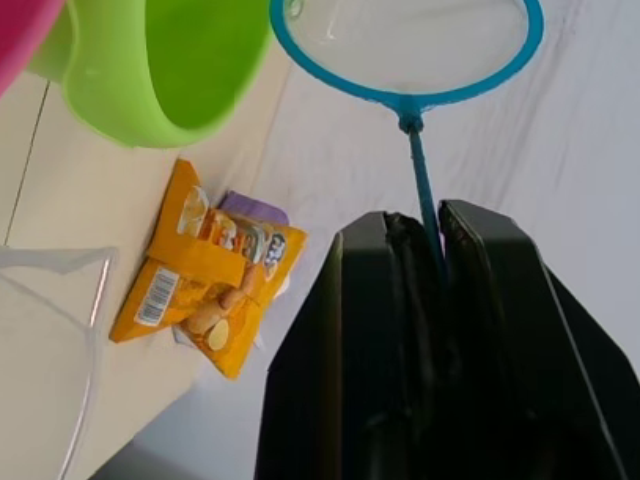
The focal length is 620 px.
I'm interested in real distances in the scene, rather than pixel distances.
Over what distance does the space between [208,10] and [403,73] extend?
104 millimetres

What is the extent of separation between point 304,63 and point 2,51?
3.12 inches

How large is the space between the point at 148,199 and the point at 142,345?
162mm

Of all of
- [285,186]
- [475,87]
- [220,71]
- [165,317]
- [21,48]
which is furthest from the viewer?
[285,186]

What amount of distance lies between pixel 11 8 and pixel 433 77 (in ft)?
0.339

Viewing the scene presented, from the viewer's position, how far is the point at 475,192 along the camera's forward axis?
2.252 ft

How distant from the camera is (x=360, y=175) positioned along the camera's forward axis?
0.704 metres

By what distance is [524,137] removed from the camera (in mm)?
676

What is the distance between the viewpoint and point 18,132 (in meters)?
0.284

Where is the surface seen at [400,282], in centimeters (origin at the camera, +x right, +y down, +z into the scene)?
(0.9, 0.5, 7.2)

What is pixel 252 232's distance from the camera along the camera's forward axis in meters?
0.567

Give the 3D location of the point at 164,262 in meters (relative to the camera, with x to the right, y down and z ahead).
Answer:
(-0.121, 0.017, 0.483)

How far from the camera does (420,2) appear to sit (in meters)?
0.178

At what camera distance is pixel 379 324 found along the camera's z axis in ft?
0.210

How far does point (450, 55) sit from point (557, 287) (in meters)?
0.117

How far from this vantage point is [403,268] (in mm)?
77

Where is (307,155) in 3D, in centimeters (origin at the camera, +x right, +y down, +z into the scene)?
(-1.4, -9.8, 71.0)

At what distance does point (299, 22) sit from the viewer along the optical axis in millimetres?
173

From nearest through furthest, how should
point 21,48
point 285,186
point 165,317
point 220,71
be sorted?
1. point 21,48
2. point 220,71
3. point 165,317
4. point 285,186

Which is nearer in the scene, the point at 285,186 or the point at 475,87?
the point at 475,87

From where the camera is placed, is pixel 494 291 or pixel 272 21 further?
pixel 272 21

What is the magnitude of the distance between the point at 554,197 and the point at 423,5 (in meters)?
0.549
